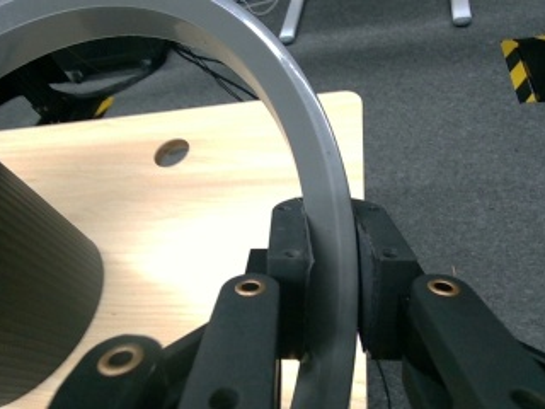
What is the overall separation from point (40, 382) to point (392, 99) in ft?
4.258

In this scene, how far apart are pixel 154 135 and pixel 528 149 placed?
1.093m

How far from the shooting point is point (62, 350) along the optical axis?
358 millimetres

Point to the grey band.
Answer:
[321, 196]

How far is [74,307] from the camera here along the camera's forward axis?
361mm

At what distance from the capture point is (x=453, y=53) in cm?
138.4

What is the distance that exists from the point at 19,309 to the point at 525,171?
3.962 ft

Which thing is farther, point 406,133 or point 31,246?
point 406,133

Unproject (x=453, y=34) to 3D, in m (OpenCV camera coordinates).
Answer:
(0.735, -0.687, 1.446)

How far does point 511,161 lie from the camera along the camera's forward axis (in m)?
1.067

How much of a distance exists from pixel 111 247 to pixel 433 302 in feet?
1.395

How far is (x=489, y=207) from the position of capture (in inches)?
39.67

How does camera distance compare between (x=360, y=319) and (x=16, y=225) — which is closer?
(x=360, y=319)

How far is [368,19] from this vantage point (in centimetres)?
164.3

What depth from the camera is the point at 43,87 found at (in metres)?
1.645

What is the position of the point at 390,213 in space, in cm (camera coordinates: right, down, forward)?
(35.3, 2.8, 108.1)

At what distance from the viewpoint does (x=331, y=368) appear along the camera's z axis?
0.082 metres

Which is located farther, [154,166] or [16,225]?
[154,166]
